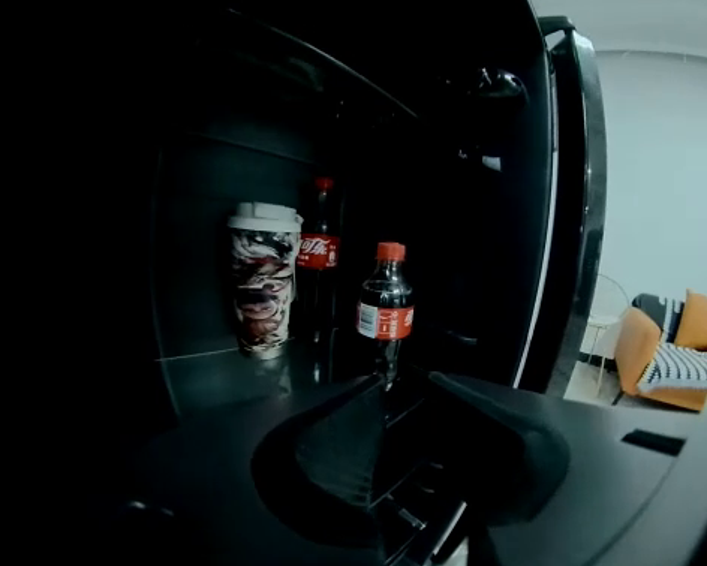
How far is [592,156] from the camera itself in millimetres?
120

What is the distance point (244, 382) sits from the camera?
27.4 cm

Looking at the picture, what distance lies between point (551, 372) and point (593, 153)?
0.227 meters

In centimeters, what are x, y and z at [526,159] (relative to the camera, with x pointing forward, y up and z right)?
(15.9, 12.1, 16.4)

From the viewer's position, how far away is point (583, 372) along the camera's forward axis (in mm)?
1065

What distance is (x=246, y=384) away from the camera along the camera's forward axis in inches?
10.75

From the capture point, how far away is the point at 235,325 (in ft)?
0.940

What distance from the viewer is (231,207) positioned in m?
0.272

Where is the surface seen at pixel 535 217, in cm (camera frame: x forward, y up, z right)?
(16.3, 6.0, 16.8)

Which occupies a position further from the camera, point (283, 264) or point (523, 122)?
point (283, 264)

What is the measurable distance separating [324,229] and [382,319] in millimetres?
159

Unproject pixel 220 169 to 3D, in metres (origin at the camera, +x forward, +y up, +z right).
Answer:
(0.253, 0.136, -0.171)

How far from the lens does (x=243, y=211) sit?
234 millimetres

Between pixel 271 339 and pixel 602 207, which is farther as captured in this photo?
pixel 271 339

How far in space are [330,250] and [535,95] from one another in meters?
0.308

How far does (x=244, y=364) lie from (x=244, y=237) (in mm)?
166

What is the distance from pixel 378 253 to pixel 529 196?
161 millimetres

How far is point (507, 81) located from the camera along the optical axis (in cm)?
13.6

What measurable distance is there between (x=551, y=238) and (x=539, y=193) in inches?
1.78

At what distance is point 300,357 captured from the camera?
0.334 meters

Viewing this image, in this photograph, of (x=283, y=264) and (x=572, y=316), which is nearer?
(x=572, y=316)
